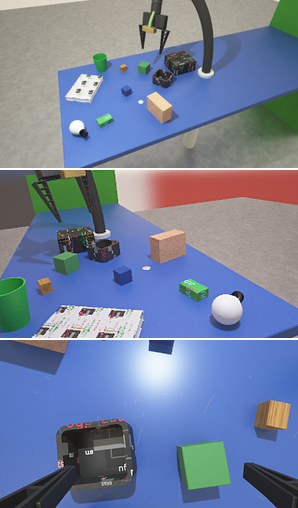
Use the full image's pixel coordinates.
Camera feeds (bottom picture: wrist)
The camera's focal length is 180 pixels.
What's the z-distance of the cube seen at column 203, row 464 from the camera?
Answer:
21.9 cm
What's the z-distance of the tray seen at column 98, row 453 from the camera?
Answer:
27.5 cm
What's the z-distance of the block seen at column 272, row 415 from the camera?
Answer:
24.3 cm
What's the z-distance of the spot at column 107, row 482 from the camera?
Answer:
22.4 cm
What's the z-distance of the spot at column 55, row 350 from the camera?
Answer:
29.2 cm
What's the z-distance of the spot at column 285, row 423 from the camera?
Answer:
24.1 cm
